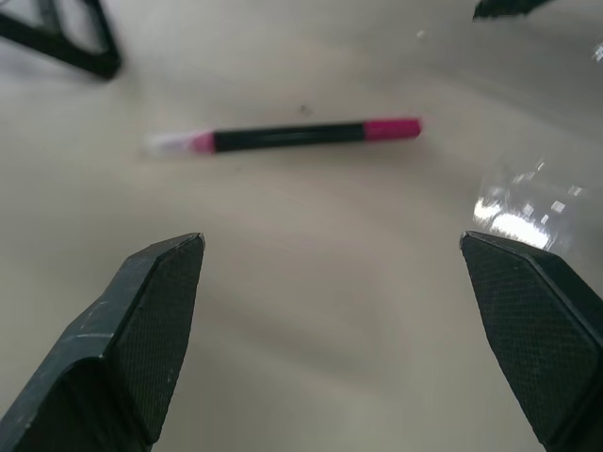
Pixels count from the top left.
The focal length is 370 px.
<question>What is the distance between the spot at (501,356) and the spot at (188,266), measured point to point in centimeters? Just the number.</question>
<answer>7.3</answer>
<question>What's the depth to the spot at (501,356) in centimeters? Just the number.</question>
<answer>8.1</answer>
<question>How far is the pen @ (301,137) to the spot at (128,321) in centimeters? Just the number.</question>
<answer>14.4</answer>
